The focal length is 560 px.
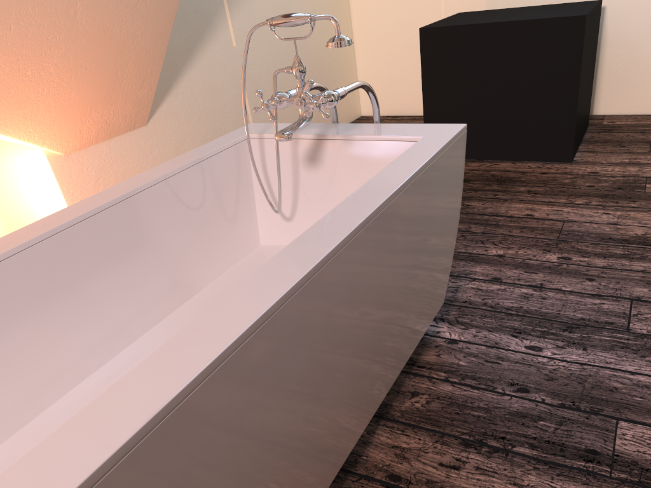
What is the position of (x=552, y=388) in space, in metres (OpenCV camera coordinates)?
(0.65, 0.35, 1.60)

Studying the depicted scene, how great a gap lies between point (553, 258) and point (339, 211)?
1.38m

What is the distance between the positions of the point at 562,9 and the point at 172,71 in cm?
220

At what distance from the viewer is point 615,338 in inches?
69.2

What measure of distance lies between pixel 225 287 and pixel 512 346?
0.92 meters

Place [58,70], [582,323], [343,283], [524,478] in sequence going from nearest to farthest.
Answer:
[343,283], [524,478], [582,323], [58,70]

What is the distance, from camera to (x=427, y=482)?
138 cm

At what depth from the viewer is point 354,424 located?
4.37 ft

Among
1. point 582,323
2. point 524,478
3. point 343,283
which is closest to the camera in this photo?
point 343,283

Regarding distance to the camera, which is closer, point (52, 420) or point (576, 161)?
point (52, 420)

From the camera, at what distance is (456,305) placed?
2033mm

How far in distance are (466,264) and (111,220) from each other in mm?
1409

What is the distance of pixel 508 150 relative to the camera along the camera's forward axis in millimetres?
3345

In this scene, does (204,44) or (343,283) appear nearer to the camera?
(343,283)

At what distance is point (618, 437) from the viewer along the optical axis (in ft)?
4.66

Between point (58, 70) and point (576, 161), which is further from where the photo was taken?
point (576, 161)

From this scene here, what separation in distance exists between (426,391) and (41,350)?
103 centimetres

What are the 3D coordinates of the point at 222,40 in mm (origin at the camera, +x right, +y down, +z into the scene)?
(-587, -1291, 3223)

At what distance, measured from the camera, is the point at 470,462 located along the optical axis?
1.41 metres

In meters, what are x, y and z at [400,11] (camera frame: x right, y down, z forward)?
(0.58, -1.96, 4.33)

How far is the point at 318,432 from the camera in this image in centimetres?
113

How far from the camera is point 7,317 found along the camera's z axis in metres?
1.24

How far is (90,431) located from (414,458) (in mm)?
973
